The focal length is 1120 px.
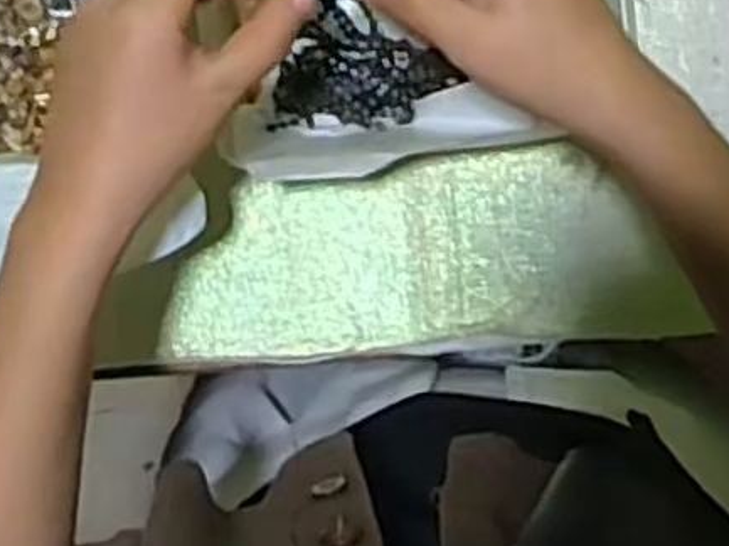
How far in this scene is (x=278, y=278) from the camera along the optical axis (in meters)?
0.583

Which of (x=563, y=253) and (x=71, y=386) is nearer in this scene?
(x=71, y=386)

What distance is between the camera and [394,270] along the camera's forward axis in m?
0.581

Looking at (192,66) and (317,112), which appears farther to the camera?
(317,112)

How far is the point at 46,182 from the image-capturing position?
1.363 feet

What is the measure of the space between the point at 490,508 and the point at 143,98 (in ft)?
0.617

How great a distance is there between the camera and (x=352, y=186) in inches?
22.76

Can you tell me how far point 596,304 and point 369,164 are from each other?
157 millimetres

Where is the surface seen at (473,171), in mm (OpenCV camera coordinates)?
(56, -53, 573)

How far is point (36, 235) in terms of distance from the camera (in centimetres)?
41.0

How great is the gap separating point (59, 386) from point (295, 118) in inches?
7.85

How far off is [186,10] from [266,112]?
15.3 cm

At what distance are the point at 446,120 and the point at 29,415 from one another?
25.0cm

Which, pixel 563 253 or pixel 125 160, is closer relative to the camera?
pixel 125 160

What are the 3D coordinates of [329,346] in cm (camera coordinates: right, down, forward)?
(-1.8, 3.6, 58.5)

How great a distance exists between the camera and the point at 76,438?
16.86 inches

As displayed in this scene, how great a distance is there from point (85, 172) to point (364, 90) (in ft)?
0.565

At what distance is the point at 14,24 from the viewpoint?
513mm

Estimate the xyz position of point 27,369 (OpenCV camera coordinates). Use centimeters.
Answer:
(-11.7, 3.3, 40.3)

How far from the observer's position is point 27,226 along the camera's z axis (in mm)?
415

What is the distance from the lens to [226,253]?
58.4 cm
